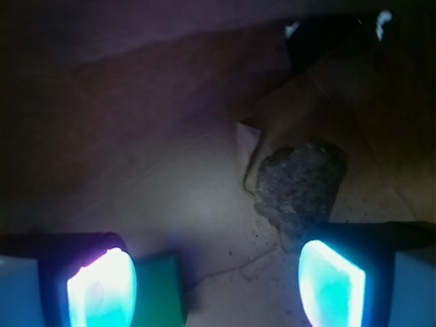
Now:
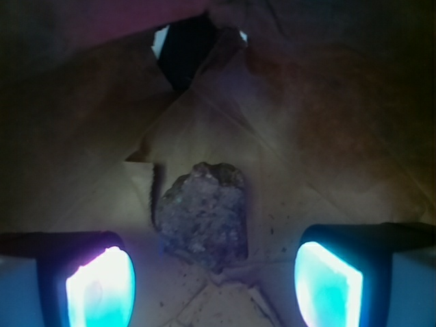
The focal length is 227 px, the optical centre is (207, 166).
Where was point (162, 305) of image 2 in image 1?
[231, 254]
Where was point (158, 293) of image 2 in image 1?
[230, 243]
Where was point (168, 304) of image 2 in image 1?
[235, 255]
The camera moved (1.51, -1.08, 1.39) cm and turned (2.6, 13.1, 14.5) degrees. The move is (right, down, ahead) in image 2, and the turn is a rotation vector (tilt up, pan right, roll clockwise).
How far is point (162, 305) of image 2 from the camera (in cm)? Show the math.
Same point in image 1: (231, 254)
Lens distortion: small
Without the rotation = (231, 254) rotated by (-2.6, -13.1, -14.5) degrees = (202, 263)
Parallax in y = 263 − 305 = -42 px
Pixels from centre = 263 − 166 = 97 px
Depth = (focal length × move down − pixels from centre × move ahead) ÷ parallax = (227 × (-1.08) − 97 × 1.39) ÷ (-42) = (-245.16 − 134.83) ÷ (-42) = -379.99 ÷ (-42) = 9.0 cm
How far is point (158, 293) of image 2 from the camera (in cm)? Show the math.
Same point in image 1: (230, 243)
Lens distortion: small
Without the rotation = (230, 243) rotated by (-2.6, -13.1, -14.5) degrees = (199, 252)
Parallax in x = 199 − 158 = 41 px
Pixels from centre = 199 − 207 = -8 px
Depth = (focal length × move right − pixels from centre × move ahead) ÷ parallax = (227 × 1.51 − (-8) × 1.39) ÷ 41 = (342.77 − (-11.12)) ÷ 41 = 353.89 ÷ 41 = 8.6 cm
